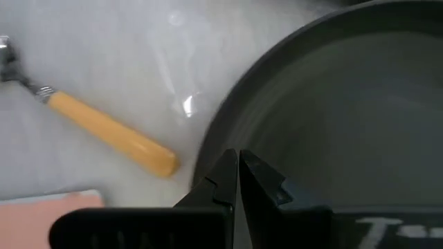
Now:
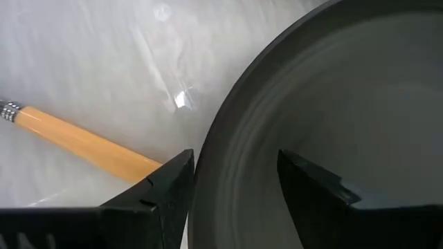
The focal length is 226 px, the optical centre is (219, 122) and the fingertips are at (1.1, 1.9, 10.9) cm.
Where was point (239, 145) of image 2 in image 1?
[237, 144]
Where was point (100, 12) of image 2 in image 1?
[123, 16]
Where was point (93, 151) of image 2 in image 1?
[112, 136]
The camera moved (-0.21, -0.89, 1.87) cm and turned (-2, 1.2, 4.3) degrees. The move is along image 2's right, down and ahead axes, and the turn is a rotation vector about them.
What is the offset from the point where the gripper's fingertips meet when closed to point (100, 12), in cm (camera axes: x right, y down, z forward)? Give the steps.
Same point in image 1: (123, 16)
Lens distortion: small, but the parallax is too slight for a reliable depth
Depth by eye ≈ 13.8 cm
Right of the camera ≈ -7.4 cm
Down from the camera ≈ -6.8 cm
Offset = (right, down, depth) − fingertips = (-7.4, -6.8, 13.8) − (1.1, 1.9, 10.9) = (-8.5, -8.7, 2.9) cm
Is that point where the fingertips would close? no
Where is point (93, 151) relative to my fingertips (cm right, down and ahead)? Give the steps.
Same point in image 1: (112, 136)
Lens distortion: small, but the parallax is too slight for a reliable depth
Depth by eye ≈ 13.8 cm
Right of the camera = (x − centre x) × depth / focal length = (93 − 219) × 13.8 / 226 = -7.7 cm
Down from the camera = (y − centre y) × depth / focal length = (151 − 122) × 13.8 / 226 = 1.8 cm
Offset = (right, down, depth) − fingertips = (-7.7, 1.8, 13.8) − (1.1, 1.9, 10.9) = (-8.8, -0.1, 2.9) cm
Is that point where the fingertips would close? no
